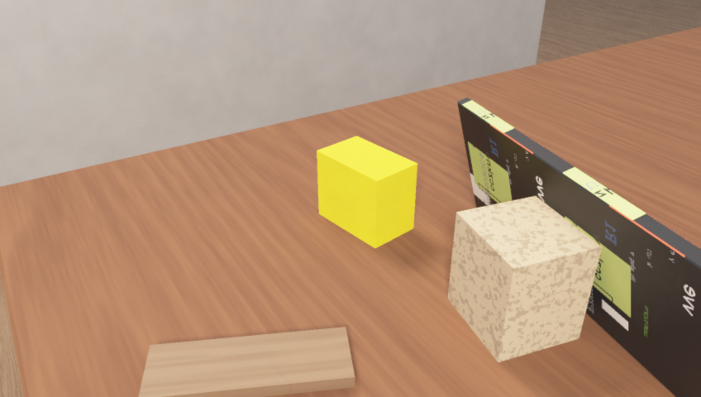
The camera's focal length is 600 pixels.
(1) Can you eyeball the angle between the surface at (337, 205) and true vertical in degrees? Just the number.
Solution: 0
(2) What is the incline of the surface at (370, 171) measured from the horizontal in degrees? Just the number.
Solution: 0
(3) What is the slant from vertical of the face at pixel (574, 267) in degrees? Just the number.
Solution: 0
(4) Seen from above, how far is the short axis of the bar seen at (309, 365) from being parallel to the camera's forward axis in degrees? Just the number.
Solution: 8
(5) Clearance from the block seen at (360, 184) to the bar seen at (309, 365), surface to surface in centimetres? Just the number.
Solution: 6.8
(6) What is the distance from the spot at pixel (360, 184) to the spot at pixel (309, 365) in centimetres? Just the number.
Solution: 10.2
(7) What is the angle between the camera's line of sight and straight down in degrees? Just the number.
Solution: 60
